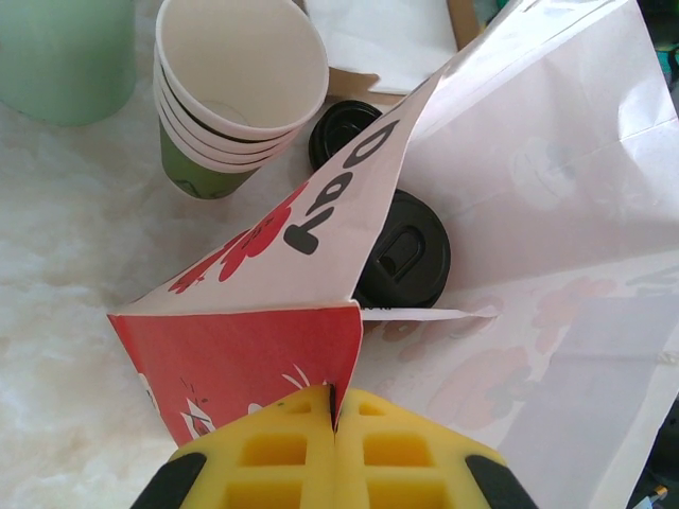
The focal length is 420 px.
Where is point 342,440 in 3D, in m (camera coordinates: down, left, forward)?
(0.030, -0.002, 0.068)

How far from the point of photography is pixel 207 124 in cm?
20.7

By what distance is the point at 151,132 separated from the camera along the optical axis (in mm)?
335

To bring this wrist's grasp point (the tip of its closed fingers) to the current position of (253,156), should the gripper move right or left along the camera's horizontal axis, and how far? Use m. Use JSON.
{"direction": "left", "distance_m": 0.046}

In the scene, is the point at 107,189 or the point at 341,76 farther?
the point at 341,76

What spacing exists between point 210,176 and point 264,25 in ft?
0.314

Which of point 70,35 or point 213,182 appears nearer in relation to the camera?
point 70,35

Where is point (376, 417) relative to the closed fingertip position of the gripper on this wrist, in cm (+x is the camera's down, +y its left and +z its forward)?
(-0.5, -0.7, -1.7)

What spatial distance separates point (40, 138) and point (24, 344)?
14.7cm

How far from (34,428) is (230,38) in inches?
10.91

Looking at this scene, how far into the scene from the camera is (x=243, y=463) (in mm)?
67

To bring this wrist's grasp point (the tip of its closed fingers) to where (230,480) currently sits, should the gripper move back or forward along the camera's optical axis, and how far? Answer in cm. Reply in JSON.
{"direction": "back", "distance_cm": 3.5}

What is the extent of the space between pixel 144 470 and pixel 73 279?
143mm

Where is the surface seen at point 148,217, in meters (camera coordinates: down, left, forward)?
(-0.031, 0.143, 0.322)

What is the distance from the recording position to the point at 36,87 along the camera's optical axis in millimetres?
264

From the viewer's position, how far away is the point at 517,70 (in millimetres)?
217

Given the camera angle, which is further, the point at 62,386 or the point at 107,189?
the point at 107,189

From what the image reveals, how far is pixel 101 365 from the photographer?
0.951ft

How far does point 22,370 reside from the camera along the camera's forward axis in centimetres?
27.0

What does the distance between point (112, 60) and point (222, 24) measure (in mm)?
88

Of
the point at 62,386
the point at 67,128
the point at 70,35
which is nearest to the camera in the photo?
the point at 70,35

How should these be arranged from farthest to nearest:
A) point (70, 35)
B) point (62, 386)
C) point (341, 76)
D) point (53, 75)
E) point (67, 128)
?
point (341, 76) → point (67, 128) → point (62, 386) → point (53, 75) → point (70, 35)

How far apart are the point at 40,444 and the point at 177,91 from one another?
24.1 cm

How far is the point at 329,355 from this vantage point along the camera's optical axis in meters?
0.087

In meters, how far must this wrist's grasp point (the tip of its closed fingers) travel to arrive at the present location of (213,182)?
0.223

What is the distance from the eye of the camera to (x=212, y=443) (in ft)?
0.220

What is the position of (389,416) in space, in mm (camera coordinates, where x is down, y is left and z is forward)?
(29, -11, 77)
